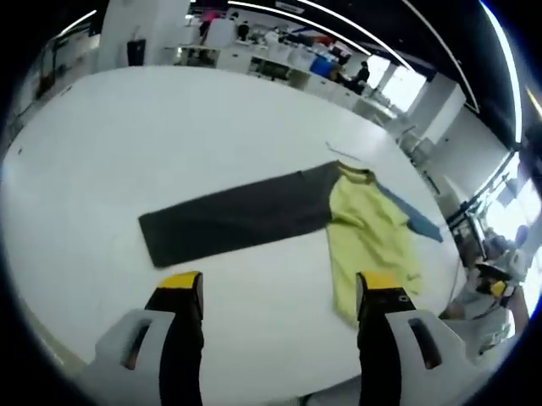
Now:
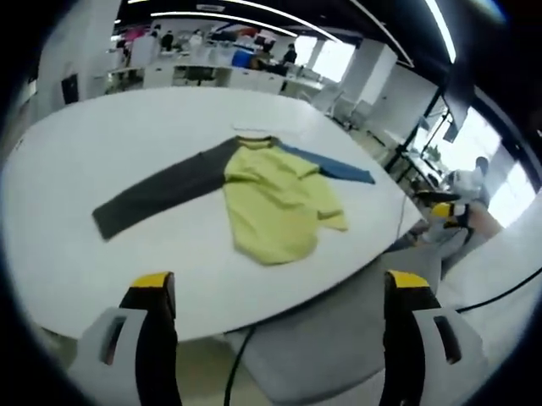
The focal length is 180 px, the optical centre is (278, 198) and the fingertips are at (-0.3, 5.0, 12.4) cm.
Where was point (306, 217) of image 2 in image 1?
[399, 281]
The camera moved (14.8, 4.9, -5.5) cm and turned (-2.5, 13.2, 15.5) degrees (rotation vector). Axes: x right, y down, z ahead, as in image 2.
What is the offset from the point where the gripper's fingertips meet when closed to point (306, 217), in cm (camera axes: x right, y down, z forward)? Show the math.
Match in image 1: (399, 281)
Lens distortion: too large to triangulate
Depth by eye ≈ 38.4 cm
Right of the camera = (x − centre x) × depth ÷ focal length = (306 − 278) × 38.4 ÷ 180 = 6.0 cm
Down from the camera = (y − centre y) × depth ÷ focal length = (217 − 198) × 38.4 ÷ 180 = 4.1 cm
Offset = (right, down, depth) − fingertips = (6.0, 4.1, 38.4) − (-0.3, 5.0, 12.4) = (6.3, -0.9, 26.0) cm
Would the fingertips close on that exact spot? no
